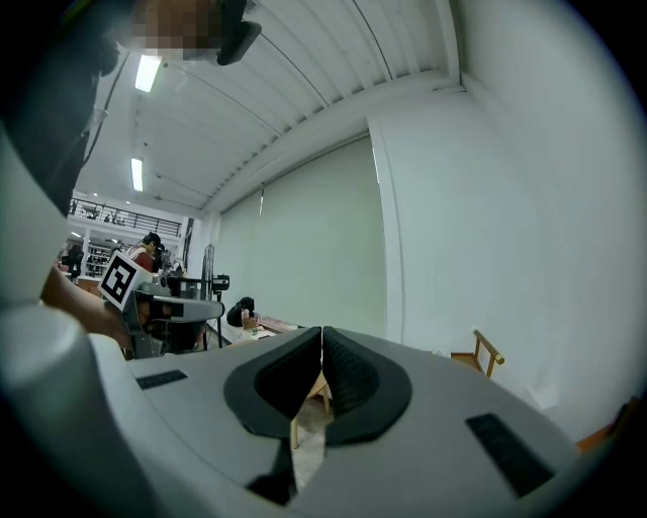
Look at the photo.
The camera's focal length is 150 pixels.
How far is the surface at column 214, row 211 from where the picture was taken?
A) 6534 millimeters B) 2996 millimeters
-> B) 2996 millimeters
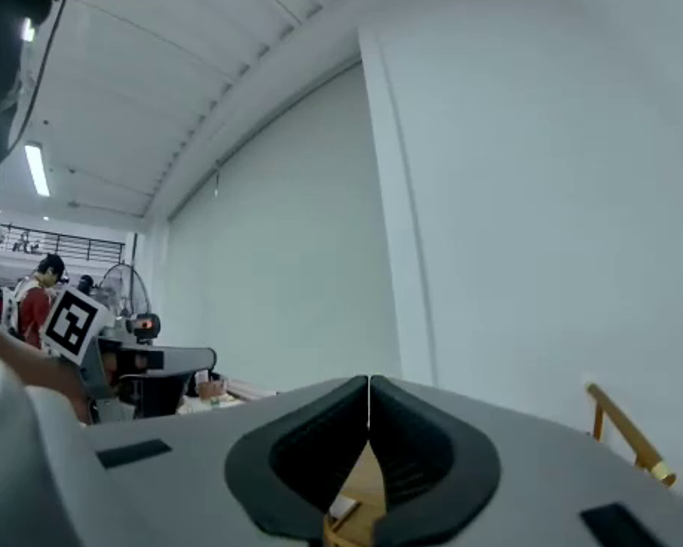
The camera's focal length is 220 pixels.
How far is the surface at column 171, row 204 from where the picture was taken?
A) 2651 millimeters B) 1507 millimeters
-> A) 2651 millimeters
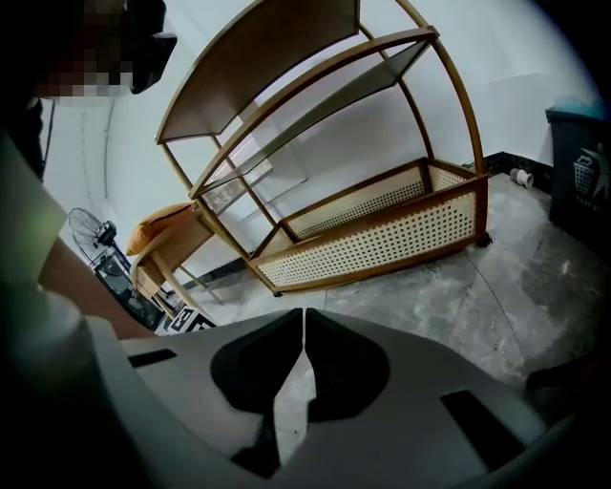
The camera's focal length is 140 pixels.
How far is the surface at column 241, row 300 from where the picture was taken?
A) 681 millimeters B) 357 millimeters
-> A) 681 millimeters
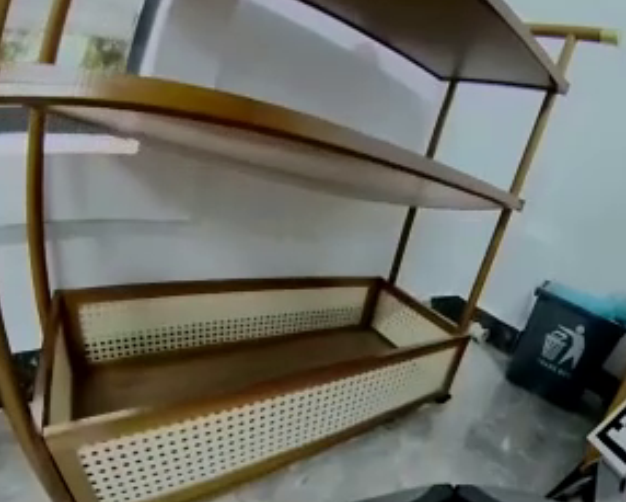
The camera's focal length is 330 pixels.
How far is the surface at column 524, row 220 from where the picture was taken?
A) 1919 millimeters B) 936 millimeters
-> B) 936 millimeters
